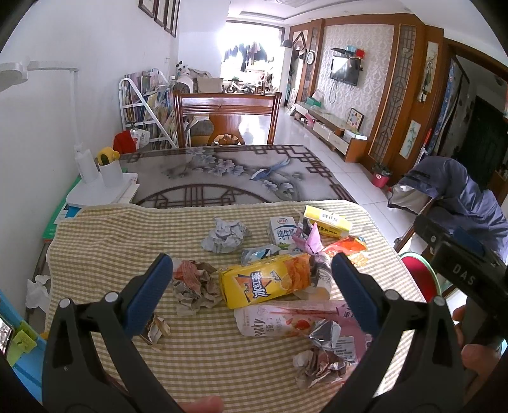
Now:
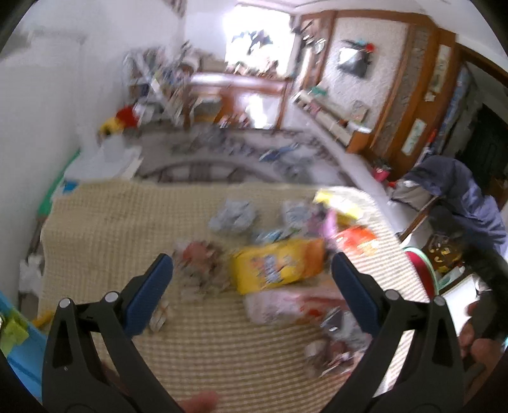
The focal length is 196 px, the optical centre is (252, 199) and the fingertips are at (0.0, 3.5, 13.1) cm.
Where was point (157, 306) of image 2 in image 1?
[154, 318]
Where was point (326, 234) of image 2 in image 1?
[313, 249]
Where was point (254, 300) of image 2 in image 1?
[244, 314]
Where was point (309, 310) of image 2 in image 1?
[297, 322]
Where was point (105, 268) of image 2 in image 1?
[107, 286]
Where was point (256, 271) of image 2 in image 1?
[244, 286]
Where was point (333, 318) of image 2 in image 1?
[320, 330]
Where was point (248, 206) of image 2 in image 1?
[237, 225]
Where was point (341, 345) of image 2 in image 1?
[329, 355]
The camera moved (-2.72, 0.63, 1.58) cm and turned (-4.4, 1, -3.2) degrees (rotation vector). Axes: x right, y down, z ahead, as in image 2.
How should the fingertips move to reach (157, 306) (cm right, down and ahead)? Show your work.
In image 1: (154, 318)
Lens distortion: too large to triangulate
Depth ~ 22.4 cm
Right of the camera ~ -13.6 cm
Down from the camera ~ 15.3 cm
Offset = (right, down, depth) - fingertips = (-13.6, 15.3, 22.4) - (0.0, 3.5, 13.1) = (-13.6, 11.8, 9.3) cm
Between the fingers? no
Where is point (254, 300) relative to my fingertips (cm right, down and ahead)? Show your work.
In image 1: (244, 314)
Lens distortion: too large to triangulate
Depth ~ 22.8 cm
Right of the camera ~ 0.3 cm
Down from the camera ~ 13.0 cm
Offset = (right, down, depth) - fingertips = (0.3, 13.0, 22.8) - (0.0, 3.5, 13.1) = (0.3, 9.5, 9.7) cm
Between the fingers? no
